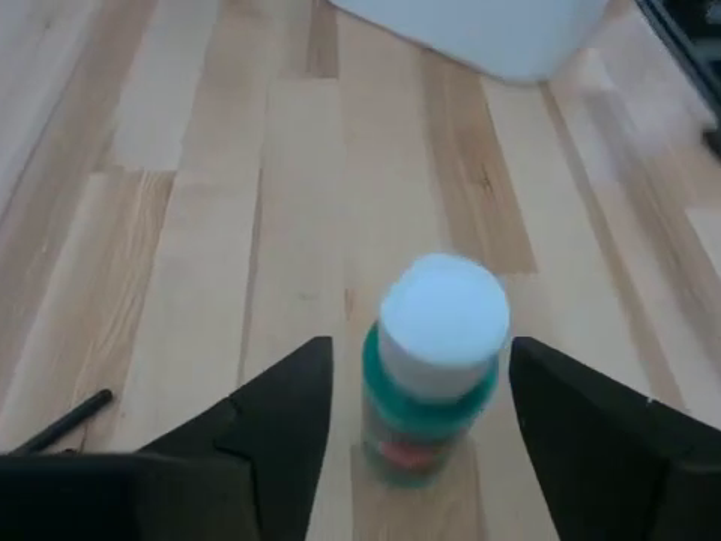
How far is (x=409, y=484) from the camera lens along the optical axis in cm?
16.9

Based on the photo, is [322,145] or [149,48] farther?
[149,48]

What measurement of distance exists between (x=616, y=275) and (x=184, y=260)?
203 millimetres

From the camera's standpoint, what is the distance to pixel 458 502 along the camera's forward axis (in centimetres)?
16.8

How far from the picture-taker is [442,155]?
27.0cm

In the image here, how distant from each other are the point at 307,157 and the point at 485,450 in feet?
0.57

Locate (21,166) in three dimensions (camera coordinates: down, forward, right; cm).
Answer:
(-5.5, 26.5, -17.8)

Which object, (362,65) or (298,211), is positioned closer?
(298,211)

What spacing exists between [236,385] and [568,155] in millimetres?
214

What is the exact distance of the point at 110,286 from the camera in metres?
0.22

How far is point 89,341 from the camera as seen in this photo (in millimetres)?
205

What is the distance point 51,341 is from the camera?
205 mm

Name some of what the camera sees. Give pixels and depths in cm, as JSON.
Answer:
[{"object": "teal paint bottle", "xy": [428, 394], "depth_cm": 10.1}]

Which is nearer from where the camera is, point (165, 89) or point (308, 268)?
point (308, 268)

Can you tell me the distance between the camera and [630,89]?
306 mm

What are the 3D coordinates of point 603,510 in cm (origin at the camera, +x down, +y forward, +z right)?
(3.6, 6.9, 3.6)

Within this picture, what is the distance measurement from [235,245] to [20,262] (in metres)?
0.10

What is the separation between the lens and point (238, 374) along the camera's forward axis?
197 mm
